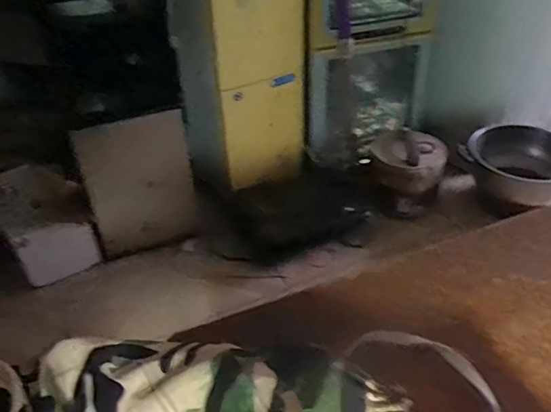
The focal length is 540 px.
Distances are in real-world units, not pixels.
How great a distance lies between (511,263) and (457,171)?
1.433 metres

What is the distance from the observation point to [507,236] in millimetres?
505

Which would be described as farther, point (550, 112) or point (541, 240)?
point (550, 112)

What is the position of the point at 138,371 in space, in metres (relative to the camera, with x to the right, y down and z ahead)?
(-0.083, 0.101, 0.330)

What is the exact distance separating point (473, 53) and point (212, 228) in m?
0.990

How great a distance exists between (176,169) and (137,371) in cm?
113.1

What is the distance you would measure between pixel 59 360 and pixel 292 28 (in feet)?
4.080

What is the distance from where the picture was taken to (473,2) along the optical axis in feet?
5.332

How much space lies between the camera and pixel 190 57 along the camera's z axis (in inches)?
51.49

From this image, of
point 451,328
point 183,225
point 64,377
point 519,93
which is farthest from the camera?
point 519,93

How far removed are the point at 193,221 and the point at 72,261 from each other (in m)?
0.356

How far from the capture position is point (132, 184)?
1.372 metres

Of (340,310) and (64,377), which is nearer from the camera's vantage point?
(64,377)

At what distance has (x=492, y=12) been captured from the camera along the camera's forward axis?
1.648 meters

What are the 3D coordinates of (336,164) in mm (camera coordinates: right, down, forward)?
(193, -132, 1723)

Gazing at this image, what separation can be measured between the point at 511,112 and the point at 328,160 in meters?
0.651

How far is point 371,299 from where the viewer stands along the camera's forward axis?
0.460m

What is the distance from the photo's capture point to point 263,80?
1.489 metres

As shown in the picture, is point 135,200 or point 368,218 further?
point 368,218

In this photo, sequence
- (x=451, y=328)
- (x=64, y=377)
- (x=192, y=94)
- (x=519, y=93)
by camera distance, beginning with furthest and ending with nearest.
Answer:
(x=519, y=93), (x=192, y=94), (x=451, y=328), (x=64, y=377)

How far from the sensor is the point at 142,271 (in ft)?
5.119

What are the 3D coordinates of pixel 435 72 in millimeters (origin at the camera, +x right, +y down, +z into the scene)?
(504, -421, 1706)

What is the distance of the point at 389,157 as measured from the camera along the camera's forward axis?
1.708 metres
